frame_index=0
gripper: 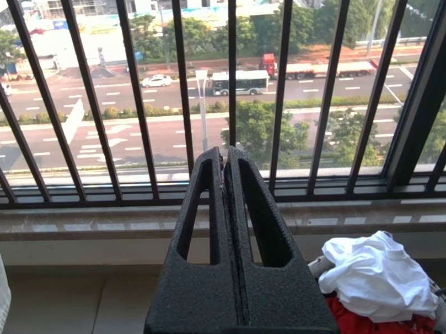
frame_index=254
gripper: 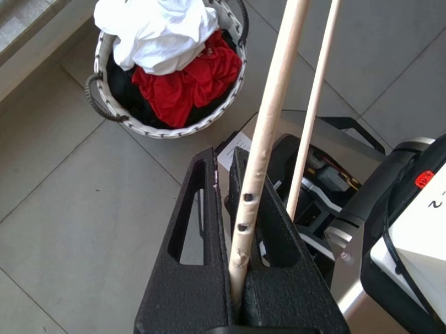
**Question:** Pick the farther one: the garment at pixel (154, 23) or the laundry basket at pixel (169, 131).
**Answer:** the laundry basket

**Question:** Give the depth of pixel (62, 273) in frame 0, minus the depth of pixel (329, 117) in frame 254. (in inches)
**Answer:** 10.6 inches

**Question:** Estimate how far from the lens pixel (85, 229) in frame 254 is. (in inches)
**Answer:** 44.3 inches

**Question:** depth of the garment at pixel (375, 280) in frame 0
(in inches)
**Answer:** 33.1 inches

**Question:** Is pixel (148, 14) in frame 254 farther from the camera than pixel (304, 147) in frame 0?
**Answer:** no

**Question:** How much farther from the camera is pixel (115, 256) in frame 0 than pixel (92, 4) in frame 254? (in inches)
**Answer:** 9.1 inches

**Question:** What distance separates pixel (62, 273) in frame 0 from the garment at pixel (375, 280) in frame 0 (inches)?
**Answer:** 41.5 inches

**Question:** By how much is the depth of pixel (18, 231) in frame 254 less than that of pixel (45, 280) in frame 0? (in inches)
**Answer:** 7.5 inches

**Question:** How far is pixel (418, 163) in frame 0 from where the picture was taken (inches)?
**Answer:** 47.3 inches

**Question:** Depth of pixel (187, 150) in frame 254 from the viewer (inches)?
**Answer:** 46.3 inches

